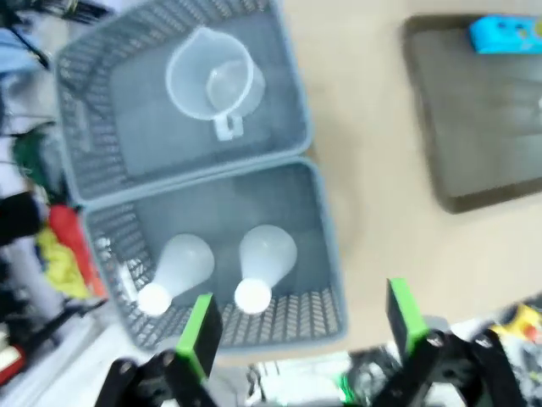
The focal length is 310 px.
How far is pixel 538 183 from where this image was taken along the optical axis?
368mm

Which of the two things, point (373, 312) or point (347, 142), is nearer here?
point (347, 142)

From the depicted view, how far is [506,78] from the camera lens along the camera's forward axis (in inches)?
13.72

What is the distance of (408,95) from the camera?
38.6 cm

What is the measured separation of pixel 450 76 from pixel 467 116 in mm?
64

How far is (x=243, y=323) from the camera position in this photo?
0.417 metres

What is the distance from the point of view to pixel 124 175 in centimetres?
45.0

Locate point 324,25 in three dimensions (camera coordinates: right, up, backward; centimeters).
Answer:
(7.3, 25.7, -37.8)

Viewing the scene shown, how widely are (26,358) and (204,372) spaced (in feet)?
5.133

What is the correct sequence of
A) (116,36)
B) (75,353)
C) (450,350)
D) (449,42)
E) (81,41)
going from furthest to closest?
(75,353)
(449,42)
(116,36)
(81,41)
(450,350)

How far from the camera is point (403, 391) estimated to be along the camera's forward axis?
70mm

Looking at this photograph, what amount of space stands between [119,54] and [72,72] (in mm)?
82

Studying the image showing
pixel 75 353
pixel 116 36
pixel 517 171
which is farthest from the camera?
pixel 75 353

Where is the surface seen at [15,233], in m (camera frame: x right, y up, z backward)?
(-1.125, -0.111, -1.003)

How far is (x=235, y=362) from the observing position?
530 mm

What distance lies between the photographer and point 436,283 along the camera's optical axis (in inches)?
17.56

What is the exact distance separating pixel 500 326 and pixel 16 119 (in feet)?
7.939

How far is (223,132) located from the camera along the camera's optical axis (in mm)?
331

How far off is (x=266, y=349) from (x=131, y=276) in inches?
8.96

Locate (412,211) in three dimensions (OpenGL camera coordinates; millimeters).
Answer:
(207, -5, -424)

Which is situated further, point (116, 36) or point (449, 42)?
point (449, 42)

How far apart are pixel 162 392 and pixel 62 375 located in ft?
5.348
